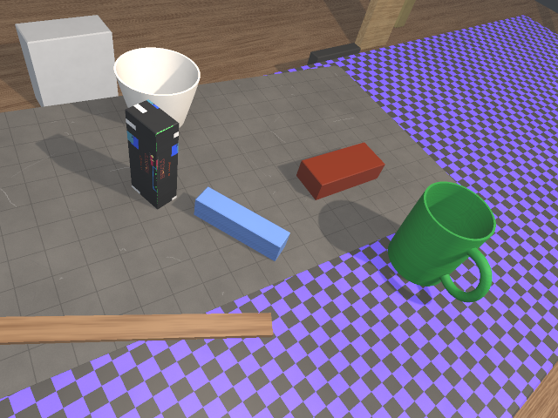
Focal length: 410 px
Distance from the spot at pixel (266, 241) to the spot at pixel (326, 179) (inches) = 4.5
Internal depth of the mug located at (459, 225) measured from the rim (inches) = 3.2
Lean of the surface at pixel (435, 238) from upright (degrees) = 1
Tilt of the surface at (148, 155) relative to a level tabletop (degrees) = 90
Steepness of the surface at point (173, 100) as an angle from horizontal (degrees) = 78
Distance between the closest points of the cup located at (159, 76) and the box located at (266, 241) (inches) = 4.2
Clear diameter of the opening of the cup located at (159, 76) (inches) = 3.5
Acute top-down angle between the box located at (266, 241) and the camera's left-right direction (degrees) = 28
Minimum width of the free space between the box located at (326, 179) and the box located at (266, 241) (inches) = 3.2
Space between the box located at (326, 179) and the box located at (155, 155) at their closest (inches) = 5.8
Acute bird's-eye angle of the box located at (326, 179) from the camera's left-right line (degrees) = 32
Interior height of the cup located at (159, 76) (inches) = 2.5
